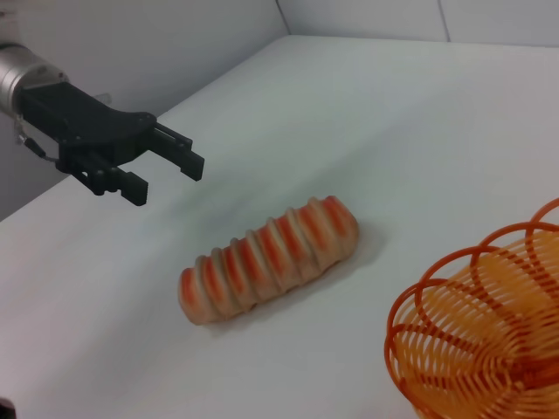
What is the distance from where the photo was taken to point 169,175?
669mm

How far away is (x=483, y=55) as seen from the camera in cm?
55.6

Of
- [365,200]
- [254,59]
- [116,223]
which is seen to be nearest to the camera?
[365,200]

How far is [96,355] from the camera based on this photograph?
0.435 m

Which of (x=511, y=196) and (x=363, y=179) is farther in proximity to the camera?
(x=363, y=179)

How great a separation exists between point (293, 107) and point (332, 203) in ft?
0.996

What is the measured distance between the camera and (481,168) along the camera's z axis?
40.8 centimetres

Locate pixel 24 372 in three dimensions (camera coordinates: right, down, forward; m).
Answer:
(-0.225, 0.139, 0.460)

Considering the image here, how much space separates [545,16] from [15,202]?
772mm

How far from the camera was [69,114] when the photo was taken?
1.361 ft

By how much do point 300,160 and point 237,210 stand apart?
0.287ft

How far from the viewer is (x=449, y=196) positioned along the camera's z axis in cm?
39.7

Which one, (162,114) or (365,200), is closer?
(365,200)

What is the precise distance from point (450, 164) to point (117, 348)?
0.307 meters

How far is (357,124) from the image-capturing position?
558 millimetres

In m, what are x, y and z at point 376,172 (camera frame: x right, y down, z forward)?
(0.081, -0.034, 0.469)

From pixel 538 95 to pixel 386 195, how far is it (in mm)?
159

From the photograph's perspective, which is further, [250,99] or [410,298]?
[250,99]

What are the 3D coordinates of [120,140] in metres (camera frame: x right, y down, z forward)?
(-0.127, -0.054, 0.407)

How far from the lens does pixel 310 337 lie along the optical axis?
347mm

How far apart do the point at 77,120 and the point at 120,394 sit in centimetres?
20.8

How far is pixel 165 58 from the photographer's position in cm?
87.3

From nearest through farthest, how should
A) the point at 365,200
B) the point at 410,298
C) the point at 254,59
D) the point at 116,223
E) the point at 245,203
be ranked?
the point at 410,298
the point at 365,200
the point at 245,203
the point at 116,223
the point at 254,59
